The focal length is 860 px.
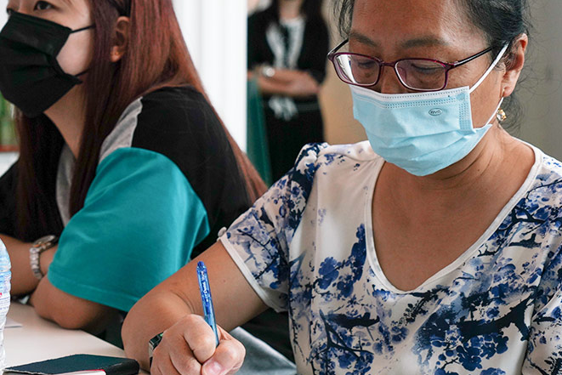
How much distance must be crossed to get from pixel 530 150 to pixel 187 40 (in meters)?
1.37

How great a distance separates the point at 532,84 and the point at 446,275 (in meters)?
0.35

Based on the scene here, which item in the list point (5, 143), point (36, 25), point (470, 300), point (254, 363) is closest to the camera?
point (470, 300)

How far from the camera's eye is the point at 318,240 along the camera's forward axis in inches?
51.3

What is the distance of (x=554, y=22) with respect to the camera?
4.43 metres

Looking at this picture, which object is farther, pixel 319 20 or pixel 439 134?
pixel 319 20

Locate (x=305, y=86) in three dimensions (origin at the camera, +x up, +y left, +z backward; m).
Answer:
(0.50, -0.12, -4.28)

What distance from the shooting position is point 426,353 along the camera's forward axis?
3.74ft

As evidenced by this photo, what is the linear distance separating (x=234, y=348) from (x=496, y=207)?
416 millimetres

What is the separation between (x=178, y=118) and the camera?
64.5 inches

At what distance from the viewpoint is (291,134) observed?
14.1 feet

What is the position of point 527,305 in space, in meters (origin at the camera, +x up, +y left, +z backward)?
(-0.15, -0.31, -1.09)

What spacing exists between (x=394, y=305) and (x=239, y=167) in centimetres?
63

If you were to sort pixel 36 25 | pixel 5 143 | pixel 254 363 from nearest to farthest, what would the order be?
1. pixel 254 363
2. pixel 36 25
3. pixel 5 143

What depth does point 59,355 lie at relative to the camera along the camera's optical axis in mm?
1267

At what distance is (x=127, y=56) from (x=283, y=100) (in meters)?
2.55

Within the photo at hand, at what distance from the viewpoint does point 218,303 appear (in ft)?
4.31

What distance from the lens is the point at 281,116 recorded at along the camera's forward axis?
169 inches

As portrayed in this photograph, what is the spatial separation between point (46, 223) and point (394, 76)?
3.18 feet

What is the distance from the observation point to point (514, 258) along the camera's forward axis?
1.12 m

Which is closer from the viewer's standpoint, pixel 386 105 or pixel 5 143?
pixel 386 105

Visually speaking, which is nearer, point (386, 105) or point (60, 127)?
point (386, 105)

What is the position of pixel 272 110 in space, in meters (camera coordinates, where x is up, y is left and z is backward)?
(0.38, 0.04, -4.28)
